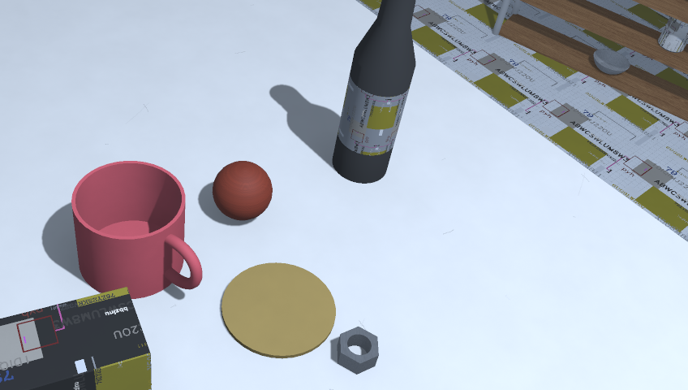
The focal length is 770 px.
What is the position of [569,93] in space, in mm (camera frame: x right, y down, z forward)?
(644, -288, 2201)

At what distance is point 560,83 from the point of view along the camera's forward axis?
2.231 meters

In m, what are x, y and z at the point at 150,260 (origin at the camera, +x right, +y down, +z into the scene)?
(-0.159, 0.054, 0.635)

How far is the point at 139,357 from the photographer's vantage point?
0.534 m

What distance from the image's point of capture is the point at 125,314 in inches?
21.91

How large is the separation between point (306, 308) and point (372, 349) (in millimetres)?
73

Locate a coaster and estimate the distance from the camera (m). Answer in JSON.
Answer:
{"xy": [278, 310], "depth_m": 0.673}

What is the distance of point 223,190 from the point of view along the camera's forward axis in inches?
27.97

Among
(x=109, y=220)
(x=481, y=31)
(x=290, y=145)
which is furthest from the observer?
(x=481, y=31)

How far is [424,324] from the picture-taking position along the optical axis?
2.276 ft

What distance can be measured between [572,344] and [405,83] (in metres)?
0.286

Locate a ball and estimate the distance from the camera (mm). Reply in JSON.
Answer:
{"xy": [242, 190], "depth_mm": 707}

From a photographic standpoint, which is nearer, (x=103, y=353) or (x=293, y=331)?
(x=103, y=353)

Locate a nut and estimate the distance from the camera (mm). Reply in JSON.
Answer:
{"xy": [354, 359], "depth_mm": 635}

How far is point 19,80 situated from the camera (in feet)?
2.750

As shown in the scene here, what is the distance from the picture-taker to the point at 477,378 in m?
0.662

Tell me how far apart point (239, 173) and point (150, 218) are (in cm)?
9.4

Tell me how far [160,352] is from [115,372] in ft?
0.315

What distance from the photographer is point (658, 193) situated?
194.7 cm

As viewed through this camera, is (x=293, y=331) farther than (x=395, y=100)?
No

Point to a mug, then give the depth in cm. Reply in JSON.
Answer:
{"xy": [132, 213], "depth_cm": 71.2}
